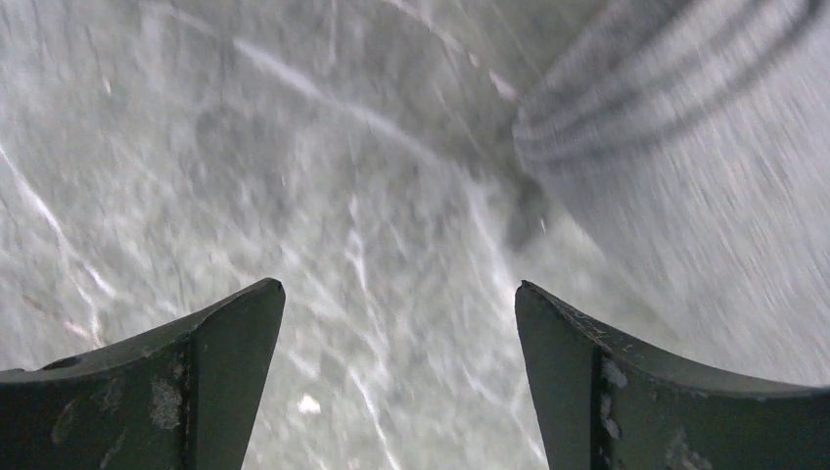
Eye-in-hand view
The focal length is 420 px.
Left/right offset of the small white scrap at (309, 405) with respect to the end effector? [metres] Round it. 0.05 m to the left.
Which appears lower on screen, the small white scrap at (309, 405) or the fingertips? The small white scrap at (309, 405).
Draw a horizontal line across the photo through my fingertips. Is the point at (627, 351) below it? Yes.
